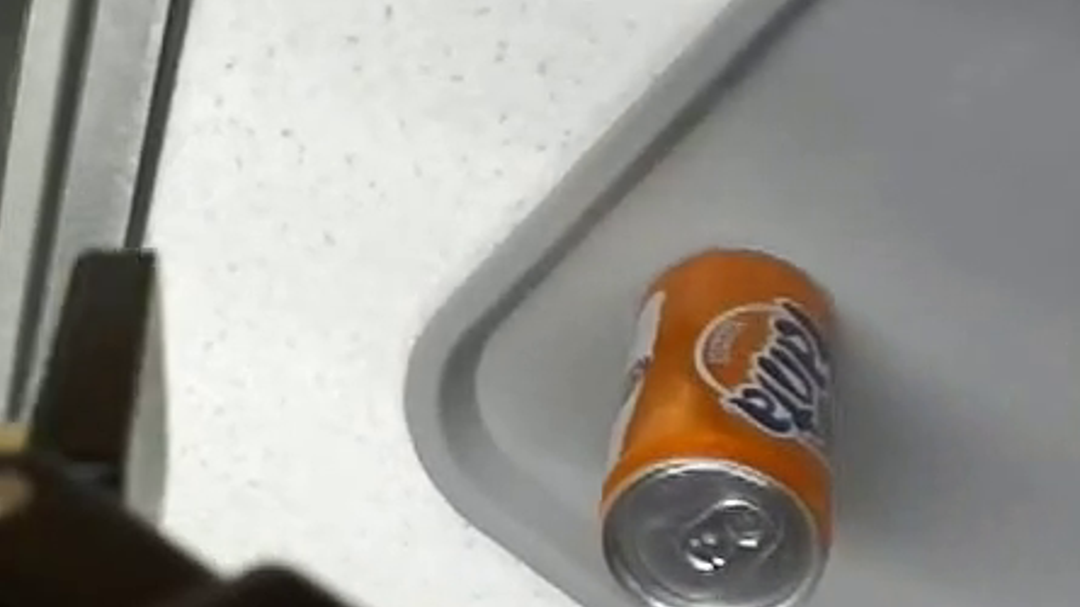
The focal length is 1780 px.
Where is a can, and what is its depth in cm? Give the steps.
Location: (717, 486)
Endpoints: (616, 441), (829, 444)
Apparent size = sqrt((829 - 616)^2 + (444 - 441)^2) = 213 px
Actual size ≈ 5.4 cm
Depth = focal length * actual size / apparent size = 1780 * 5.4 / 213 = 45.1 cm
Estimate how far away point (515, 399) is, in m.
0.564
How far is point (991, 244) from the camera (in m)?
0.500
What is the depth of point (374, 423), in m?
0.578
